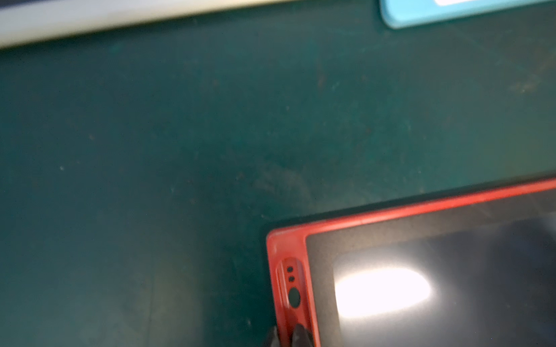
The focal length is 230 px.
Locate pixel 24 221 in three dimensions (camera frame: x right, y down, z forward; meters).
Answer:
(-0.093, 0.017, 0.085)

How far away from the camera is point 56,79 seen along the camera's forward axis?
0.08m

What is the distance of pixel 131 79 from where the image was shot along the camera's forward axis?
82 millimetres

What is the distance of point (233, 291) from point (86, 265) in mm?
56

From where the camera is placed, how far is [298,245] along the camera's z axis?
84 mm

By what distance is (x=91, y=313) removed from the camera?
0.09 m

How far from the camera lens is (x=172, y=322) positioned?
0.287 feet

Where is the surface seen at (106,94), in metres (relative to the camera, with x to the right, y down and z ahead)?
(-0.058, -0.025, 0.083)

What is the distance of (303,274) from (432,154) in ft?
0.21

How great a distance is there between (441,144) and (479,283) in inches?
2.21

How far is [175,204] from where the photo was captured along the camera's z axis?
0.09 meters

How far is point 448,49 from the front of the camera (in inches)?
3.26

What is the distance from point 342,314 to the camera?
0.09 m

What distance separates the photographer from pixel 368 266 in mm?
85

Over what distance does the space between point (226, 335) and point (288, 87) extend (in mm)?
94

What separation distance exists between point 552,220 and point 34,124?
196 millimetres

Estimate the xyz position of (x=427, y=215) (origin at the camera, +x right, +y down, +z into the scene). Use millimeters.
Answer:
(58, 15, 84)

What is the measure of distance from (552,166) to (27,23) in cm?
19.2
